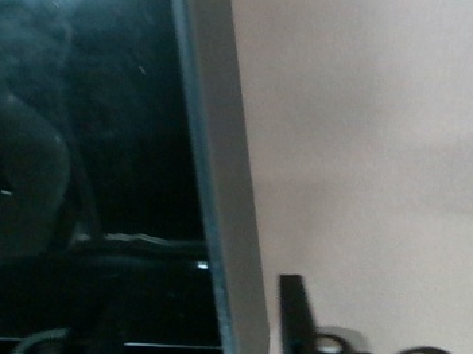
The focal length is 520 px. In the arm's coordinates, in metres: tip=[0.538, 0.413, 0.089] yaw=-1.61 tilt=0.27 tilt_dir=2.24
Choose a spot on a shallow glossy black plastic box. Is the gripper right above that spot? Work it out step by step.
Shallow glossy black plastic box: pixel (26, 170)
Spot straight below the gripper: (244, 195)
Offset right in the picture: about -0.107 m
Offset up in the picture: about 0.005 m
Picture right, in the arm's axes = (cos(yaw), sin(yaw)) = (cos(-1.61), sin(-1.61)) = (-0.039, -0.999)
Picture up, in the arm's axes = (-sin(yaw), cos(yaw)) = (0.999, -0.039)
Move = offset right * picture right + offset up * picture up = -0.107 * (-0.039, -0.999) + 0.005 * (0.999, -0.039) = (0.009, 0.107) m
Target = tip + move = (0.538, 0.413) + (0.009, 0.107) = (0.547, 0.520) m
Length of the move = sqrt(0.009^2 + 0.107^2) = 0.107 m
Lined up (within 0.02 m)? 0.107 >= 0.02, so no
